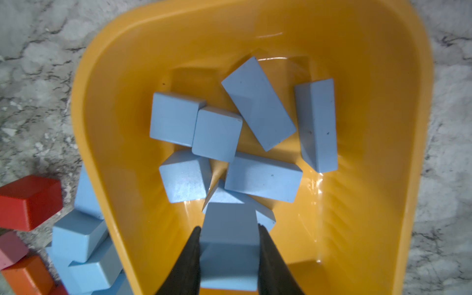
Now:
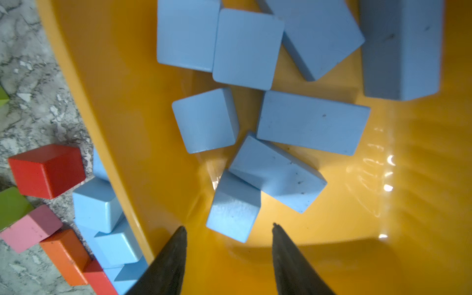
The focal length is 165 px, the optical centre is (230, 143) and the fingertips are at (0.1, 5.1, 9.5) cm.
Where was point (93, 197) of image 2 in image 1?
[73, 231]
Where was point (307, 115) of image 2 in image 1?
[260, 175]
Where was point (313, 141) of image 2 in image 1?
[265, 192]
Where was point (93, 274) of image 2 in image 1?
out of view
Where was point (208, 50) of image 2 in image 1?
[189, 133]
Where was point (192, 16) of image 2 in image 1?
[179, 111]
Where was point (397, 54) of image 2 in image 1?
[313, 144]
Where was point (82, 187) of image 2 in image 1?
[63, 221]
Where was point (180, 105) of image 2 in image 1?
[165, 168]
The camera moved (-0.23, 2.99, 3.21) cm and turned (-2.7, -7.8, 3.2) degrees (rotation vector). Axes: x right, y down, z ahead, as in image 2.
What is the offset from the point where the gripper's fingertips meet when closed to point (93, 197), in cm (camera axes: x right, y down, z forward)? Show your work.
Match in image 1: (73, 231)
Lens distortion: small
With the camera's turn undone = (73, 231) rotated by (2.7, 7.8, -3.2) degrees = (118, 220)
Parallax in x = 118 − 93 = 25 px
Pixels from centre = 118 − 230 = -112 px
Depth = (focal length × move right − pixels from centre × move ahead) / parallax = (165 × (-0.23) − (-112) × 3.21) / 25 = (-37.95 − (-359.52)) / 25 = 321.57 / 25 = 12.9 cm
Right of the camera ≈ -10.7 cm
Down from the camera ≈ 4.0 cm
Offset = (right, down, depth) − fingertips = (-10.7, 4.0, 12.9) − (0.1, 5.1, 9.5) = (-10.8, -1.1, 3.4) cm
If I closed now, would that point be between the fingertips? no
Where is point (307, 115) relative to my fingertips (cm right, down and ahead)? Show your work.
Match in image 1: (260, 175)
Lens distortion: small, but non-square pixels can throw off triangulation
Depth ≈ 9.6 cm
Right of the camera = (x − centre x) × depth / focal length = (307 − 230) × 9.6 / 165 = 4.5 cm
Down from the camera = (y − centre y) × depth / focal length = (115 − 143) × 9.6 / 165 = -1.6 cm
Offset = (right, down, depth) − fingertips = (4.5, -1.6, 9.6) − (0.1, 5.1, 9.5) = (4.4, -6.7, 0.1) cm
If I closed now, would that point be between the fingertips? no
